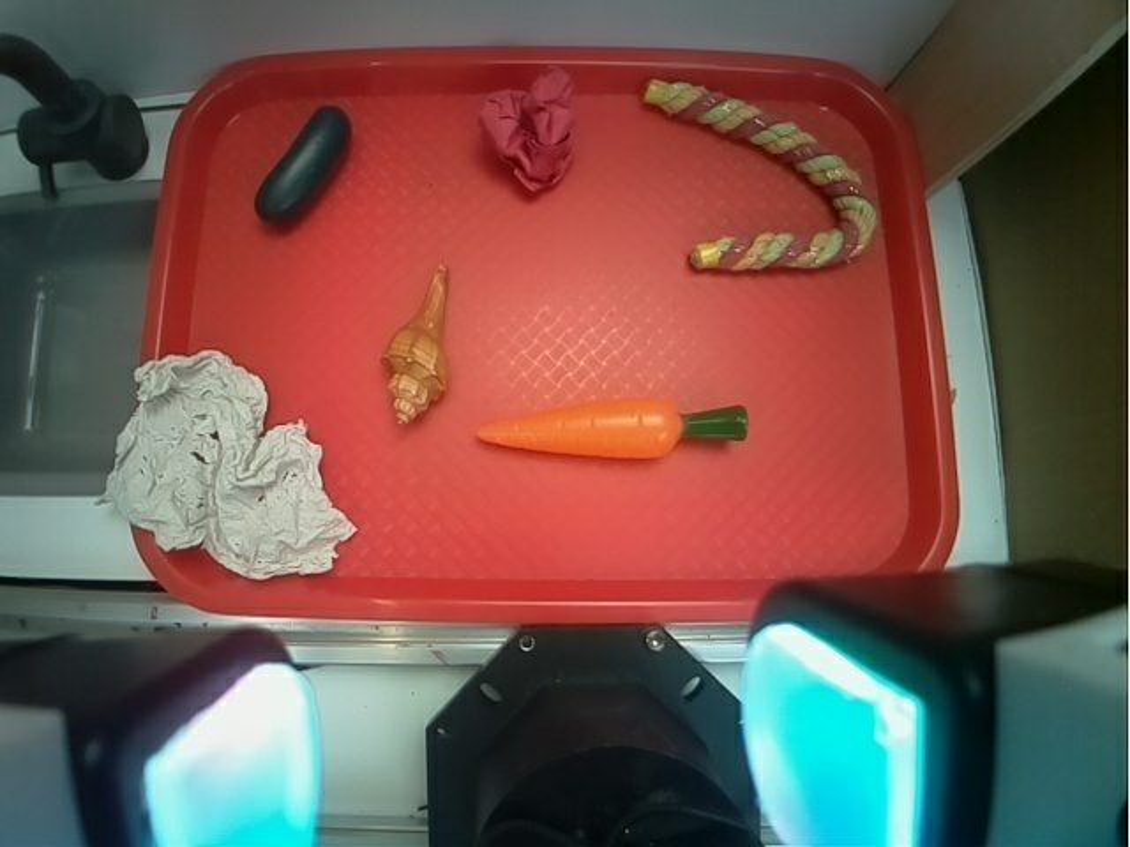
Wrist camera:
Measured across, the crumpled red cloth comes to 4 cm.
From the viewpoint of this photo, the red tray is 29 cm away.
